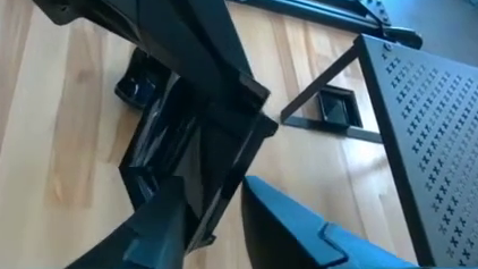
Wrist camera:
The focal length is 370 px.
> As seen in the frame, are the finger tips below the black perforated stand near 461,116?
yes
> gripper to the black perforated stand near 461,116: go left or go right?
right
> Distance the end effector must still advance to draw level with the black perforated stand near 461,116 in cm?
22.8 centimetres
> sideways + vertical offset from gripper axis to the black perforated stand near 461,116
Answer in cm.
24.5 centimetres to the right and 4.9 centimetres down
